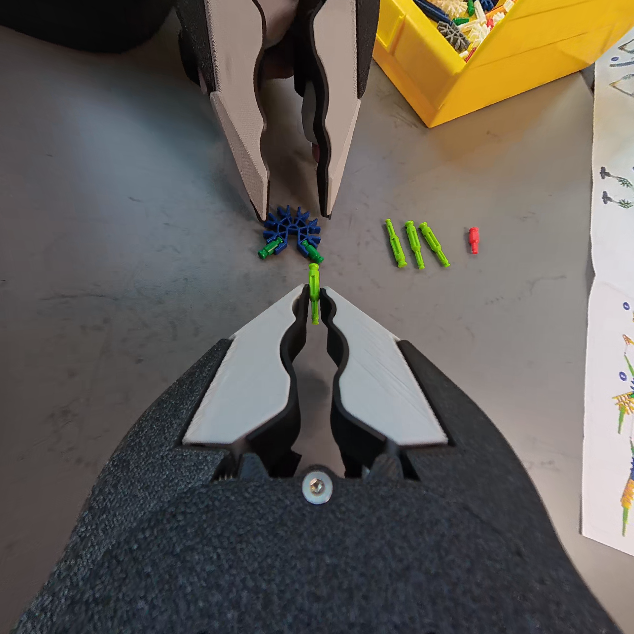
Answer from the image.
Query: Report the depth value at the lime rod near (314, 298). Roughly is fine. Tell me briefly.
Result: The camera is 0.14 meters from the lime rod near (314, 298).
Query: Determine whether the blue connector near (292, 230) is positioned farther from the camera than the surface at (420, 371). Write 1 for yes and 0 for no.
Result: 1
Query: Compare the surface at (71, 358) with the surface at (455, 247): which one is closer to the camera? Tell me briefly.
Result: That would be the surface at (71, 358).
